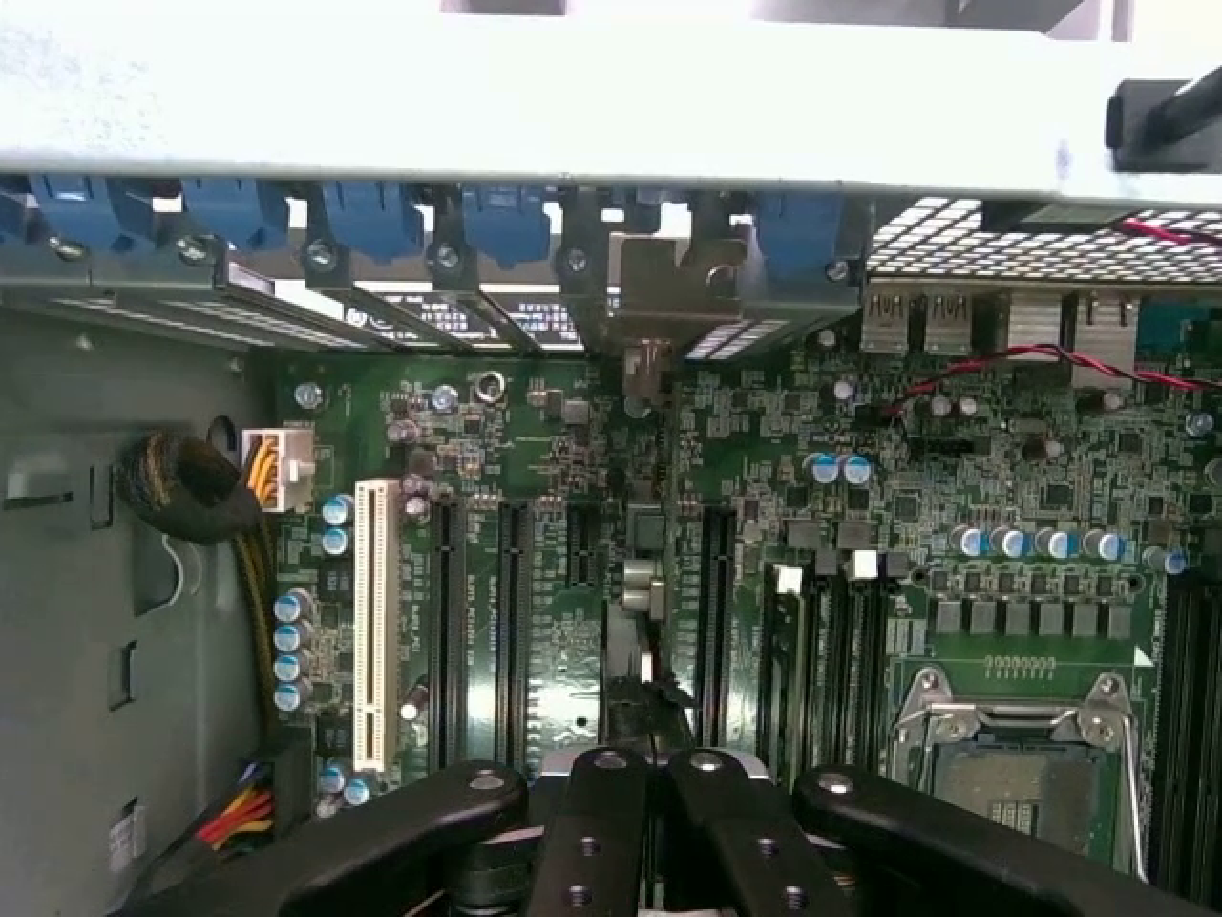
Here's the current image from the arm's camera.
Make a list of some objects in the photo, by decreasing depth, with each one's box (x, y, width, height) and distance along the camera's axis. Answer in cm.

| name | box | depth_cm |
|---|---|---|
| black memory slot | [1149, 575, 73, 332] | 23.1 |
| black memory slot | [428, 502, 40, 270] | 23.1 |
| black memory slot | [817, 575, 38, 189] | 23.0 |
| black memory slot | [495, 502, 38, 266] | 23.0 |
| black memory slot | [850, 581, 40, 191] | 23.0 |
| green motherboard | [277, 344, 945, 525] | 22.9 |
| black memory slot | [567, 502, 34, 84] | 22.7 |
| black memory slot | [695, 506, 42, 241] | 22.5 |
| blue capacitor | [273, 588, 42, 35] | 22.4 |
| blue capacitor | [321, 493, 34, 34] | 22.3 |
| blue capacitor | [804, 453, 36, 32] | 22.0 |
| blue capacitor | [840, 455, 33, 32] | 22.0 |
| white pci slot | [353, 480, 48, 292] | 21.9 |
| white power connector | [241, 428, 74, 86] | 21.3 |
| black cable bundle | [116, 430, 146, 114] | 17.2 |
| blue plastic clip | [181, 178, 107, 72] | 10.7 |
| blue plastic clip | [462, 185, 88, 84] | 10.7 |
| blue plastic clip | [323, 181, 101, 81] | 10.7 |
| blue plastic clip | [754, 193, 90, 90] | 10.6 |
| blue plastic clip | [31, 174, 124, 78] | 10.6 |

